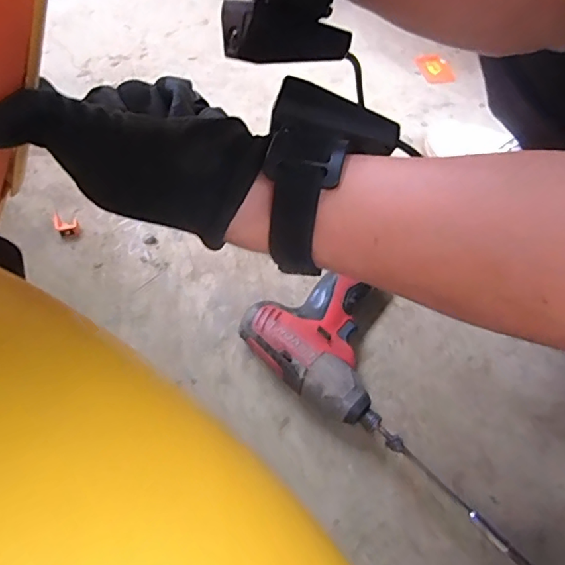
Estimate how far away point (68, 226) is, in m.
0.60
